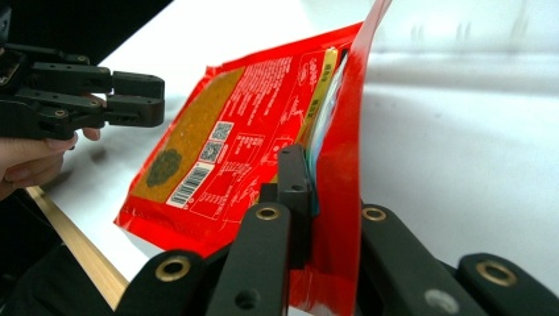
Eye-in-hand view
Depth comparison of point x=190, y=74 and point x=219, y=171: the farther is point x=190, y=74.
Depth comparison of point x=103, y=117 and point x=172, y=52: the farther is point x=172, y=52.
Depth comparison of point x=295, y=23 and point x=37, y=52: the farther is point x=295, y=23.
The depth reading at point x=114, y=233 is 196 millimeters.
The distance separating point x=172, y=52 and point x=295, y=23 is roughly 169 millimeters.
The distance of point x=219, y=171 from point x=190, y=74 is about 164 millimeters.
